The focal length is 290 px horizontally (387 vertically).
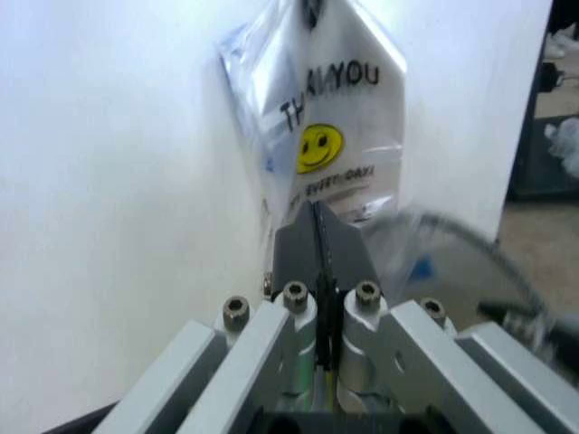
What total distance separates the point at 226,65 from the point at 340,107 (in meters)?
0.209

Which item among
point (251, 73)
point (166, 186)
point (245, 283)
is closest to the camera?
point (251, 73)

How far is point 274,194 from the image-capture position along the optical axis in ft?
1.330

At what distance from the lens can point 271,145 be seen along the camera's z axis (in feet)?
1.242

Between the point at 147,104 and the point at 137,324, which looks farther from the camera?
the point at 137,324

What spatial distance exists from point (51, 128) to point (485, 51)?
2.389 feet

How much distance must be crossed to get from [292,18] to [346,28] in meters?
0.097

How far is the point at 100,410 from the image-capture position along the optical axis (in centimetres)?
56.9

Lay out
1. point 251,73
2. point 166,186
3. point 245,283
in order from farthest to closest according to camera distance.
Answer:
point 245,283, point 166,186, point 251,73

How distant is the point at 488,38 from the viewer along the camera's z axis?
55.1 centimetres

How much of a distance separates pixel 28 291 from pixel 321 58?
53.2 centimetres

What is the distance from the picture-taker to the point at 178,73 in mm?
412

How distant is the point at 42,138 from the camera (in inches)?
15.36

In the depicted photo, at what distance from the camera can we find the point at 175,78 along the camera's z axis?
413 millimetres

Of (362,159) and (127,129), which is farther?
(362,159)

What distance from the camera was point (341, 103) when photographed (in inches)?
19.44

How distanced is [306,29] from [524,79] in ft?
1.668

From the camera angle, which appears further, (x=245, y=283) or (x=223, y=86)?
(x=245, y=283)

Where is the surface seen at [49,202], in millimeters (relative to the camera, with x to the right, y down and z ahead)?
(-342, -18, 420)

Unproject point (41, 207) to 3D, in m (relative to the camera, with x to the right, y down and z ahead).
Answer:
(-0.352, -0.013, 0.418)

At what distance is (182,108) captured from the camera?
43.0 centimetres

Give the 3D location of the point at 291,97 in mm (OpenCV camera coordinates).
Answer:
(6, -123, 395)

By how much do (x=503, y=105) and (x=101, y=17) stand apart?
2.412 feet
